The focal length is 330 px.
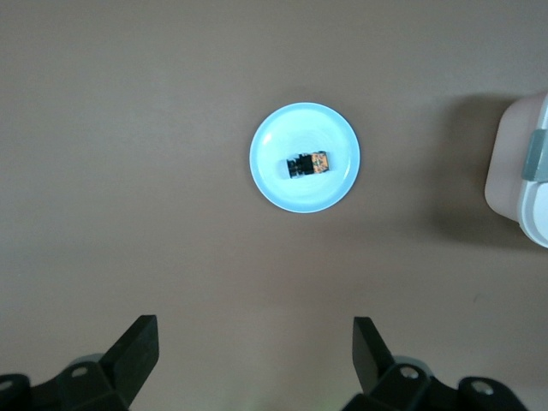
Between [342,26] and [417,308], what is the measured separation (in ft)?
1.701

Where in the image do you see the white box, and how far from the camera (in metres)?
(514, 163), 0.479 metres

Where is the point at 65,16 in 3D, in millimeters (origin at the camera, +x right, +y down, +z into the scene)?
(-356, -325, 556)

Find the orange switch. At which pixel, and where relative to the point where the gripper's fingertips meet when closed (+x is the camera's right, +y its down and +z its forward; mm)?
(309,163), offset (65, -139, 387)

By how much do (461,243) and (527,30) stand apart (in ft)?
1.179

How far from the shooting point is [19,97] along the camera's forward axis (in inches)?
23.03

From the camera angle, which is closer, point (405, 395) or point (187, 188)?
point (405, 395)

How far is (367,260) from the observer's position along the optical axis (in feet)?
2.000

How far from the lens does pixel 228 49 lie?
55.2cm

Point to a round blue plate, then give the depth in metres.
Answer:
(282, 193), 0.586 metres

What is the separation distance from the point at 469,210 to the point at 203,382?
61.3 centimetres

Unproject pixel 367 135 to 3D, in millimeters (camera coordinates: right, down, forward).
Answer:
(156, -126, 568)

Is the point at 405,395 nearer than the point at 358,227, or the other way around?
the point at 405,395

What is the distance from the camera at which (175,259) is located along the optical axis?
0.628 m

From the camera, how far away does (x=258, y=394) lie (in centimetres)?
67.5

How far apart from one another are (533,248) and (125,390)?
2.291 feet

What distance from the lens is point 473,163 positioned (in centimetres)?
56.8

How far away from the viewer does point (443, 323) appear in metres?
0.626

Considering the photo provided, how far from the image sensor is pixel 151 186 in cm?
60.4

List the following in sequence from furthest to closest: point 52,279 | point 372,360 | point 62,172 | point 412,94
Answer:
point 52,279
point 62,172
point 412,94
point 372,360
